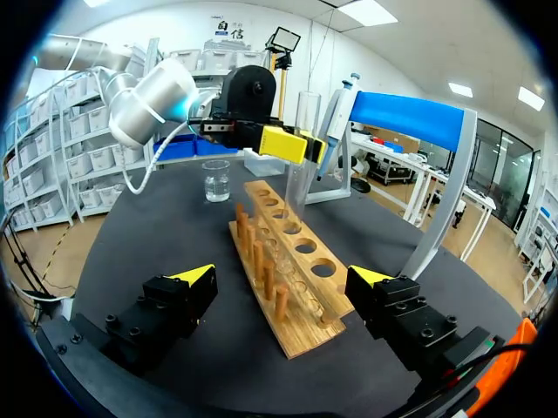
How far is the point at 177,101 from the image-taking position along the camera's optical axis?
21.6 centimetres

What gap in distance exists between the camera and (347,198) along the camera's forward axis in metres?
0.470

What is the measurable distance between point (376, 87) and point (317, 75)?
1487mm

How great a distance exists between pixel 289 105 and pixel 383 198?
1906 millimetres

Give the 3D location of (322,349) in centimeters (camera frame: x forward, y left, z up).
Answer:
(14.5, -4.1, -15.4)

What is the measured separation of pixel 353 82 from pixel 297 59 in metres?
2.499

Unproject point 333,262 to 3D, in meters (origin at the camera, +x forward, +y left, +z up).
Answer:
(0.153, -0.045, -0.052)

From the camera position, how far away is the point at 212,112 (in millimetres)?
227

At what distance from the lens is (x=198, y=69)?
1.314 meters

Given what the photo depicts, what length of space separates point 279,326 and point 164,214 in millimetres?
327

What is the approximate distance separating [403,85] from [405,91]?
0.200 metres

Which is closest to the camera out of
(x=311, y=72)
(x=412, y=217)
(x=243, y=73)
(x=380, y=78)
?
(x=243, y=73)

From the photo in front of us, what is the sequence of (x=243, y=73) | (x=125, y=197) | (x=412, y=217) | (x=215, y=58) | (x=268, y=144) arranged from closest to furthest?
(x=268, y=144) < (x=243, y=73) < (x=125, y=197) < (x=215, y=58) < (x=412, y=217)

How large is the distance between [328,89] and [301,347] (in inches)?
121.32

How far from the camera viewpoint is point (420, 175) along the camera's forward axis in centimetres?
135.0

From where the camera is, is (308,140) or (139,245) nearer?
(308,140)

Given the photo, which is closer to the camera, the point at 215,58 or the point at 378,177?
the point at 215,58

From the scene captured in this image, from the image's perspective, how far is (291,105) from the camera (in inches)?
91.41

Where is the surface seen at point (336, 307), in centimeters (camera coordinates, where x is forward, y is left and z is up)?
(11.1, -3.8, -7.4)

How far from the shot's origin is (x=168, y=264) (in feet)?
0.746

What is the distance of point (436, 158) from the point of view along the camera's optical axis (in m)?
3.924

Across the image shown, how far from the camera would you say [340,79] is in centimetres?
242.5
